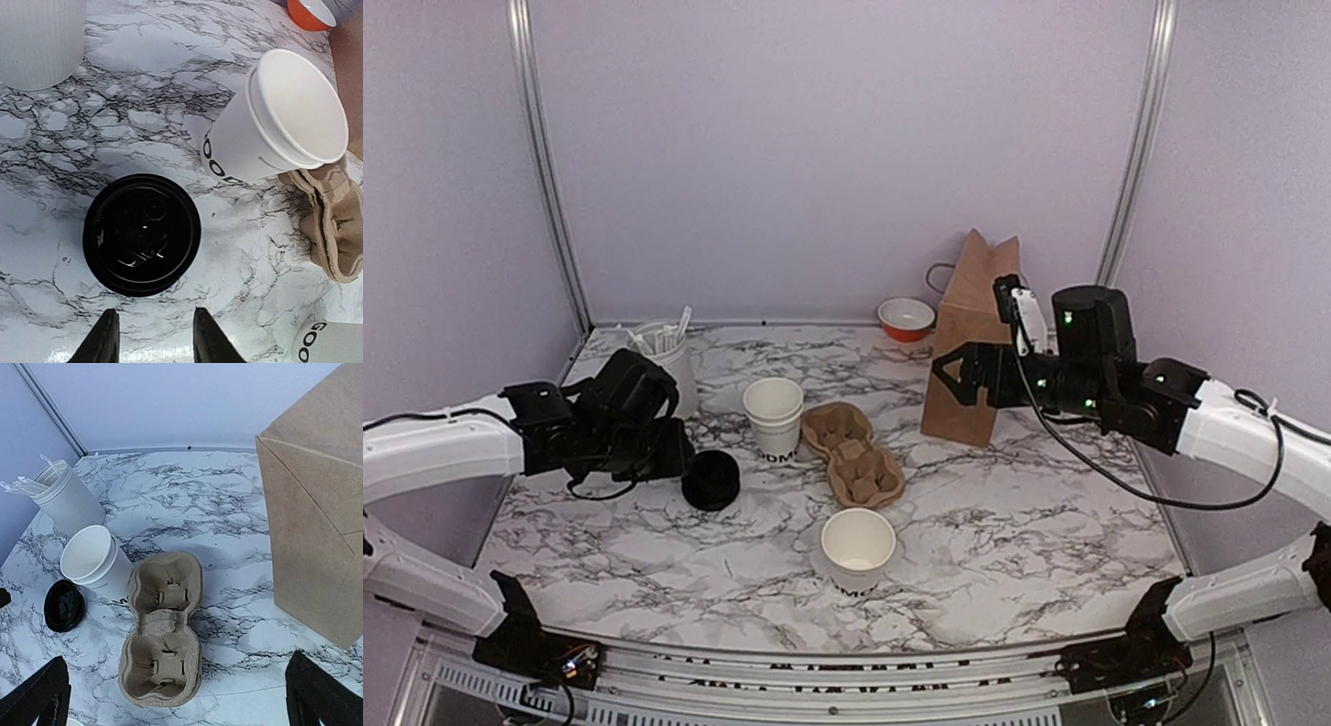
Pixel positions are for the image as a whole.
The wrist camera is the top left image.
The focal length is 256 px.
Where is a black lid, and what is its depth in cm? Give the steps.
Pixel: (142, 234)
Edge pixels: (141, 174), (141, 297)
Size in the image = 297 − 174 = 123 px
Actual size ≈ 9.5 cm
Depth = focal length × actual size / size in the image = 256 × 9.5 / 123 = 19.8 cm
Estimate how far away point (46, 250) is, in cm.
20.2
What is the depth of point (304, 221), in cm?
26.1
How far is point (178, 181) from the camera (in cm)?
24.5
